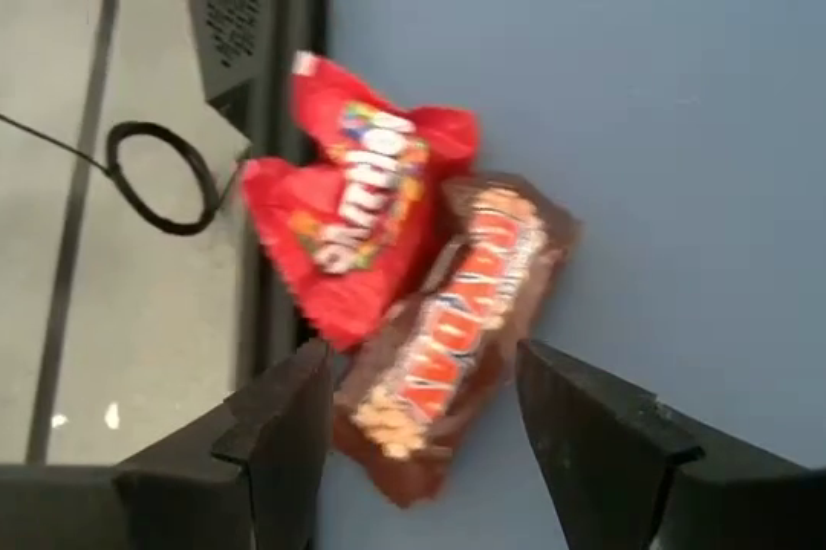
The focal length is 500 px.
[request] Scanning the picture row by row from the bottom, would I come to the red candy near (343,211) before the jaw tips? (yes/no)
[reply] No.
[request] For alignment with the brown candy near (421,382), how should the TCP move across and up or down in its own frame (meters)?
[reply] The offset is 0.002 m to the left and 0.007 m down.
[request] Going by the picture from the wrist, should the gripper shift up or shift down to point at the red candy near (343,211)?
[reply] In the picture, up.
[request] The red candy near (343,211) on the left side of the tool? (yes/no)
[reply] yes
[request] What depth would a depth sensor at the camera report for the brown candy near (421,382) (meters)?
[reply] 0.116 m.
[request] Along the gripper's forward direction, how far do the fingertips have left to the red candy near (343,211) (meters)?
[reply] 0.031 m along the approach axis.
